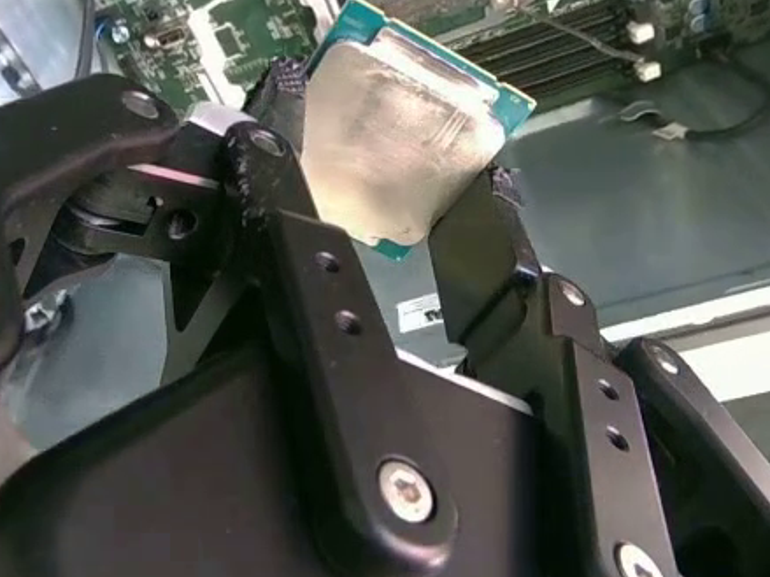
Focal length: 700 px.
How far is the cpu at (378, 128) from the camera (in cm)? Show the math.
True span ≈ 4.1 cm
Edges: (306, 86), (467, 182)
Span in the image = sqrt((467 - 306)^2 + (182 - 86)^2) = 187 px
Depth = focal length * true span / span in the image = 700 * 4.1 / 187 = 15.3 cm
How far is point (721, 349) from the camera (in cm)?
22.5
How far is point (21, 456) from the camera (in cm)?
6.2
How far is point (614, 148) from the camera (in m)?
0.31
